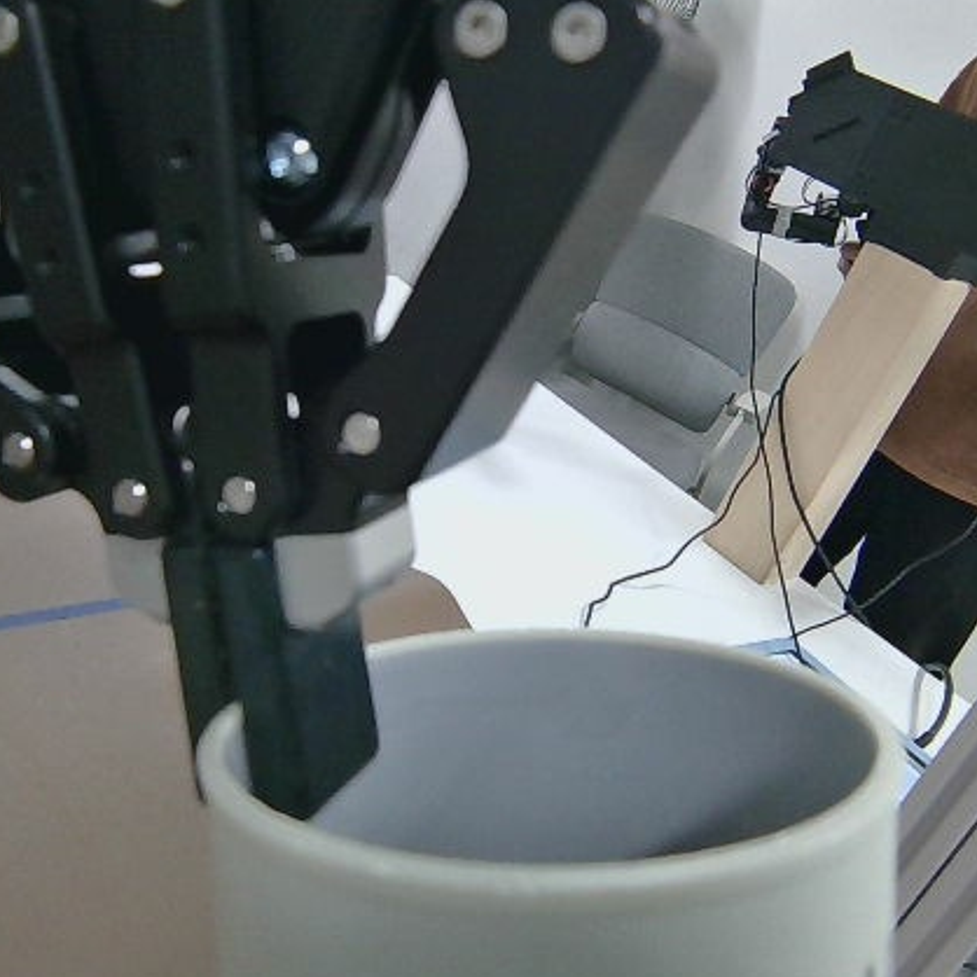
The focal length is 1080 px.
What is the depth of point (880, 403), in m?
1.185
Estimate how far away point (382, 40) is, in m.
0.121
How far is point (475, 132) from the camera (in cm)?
11.6
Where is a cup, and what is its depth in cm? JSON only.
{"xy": [585, 809], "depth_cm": 17.4}
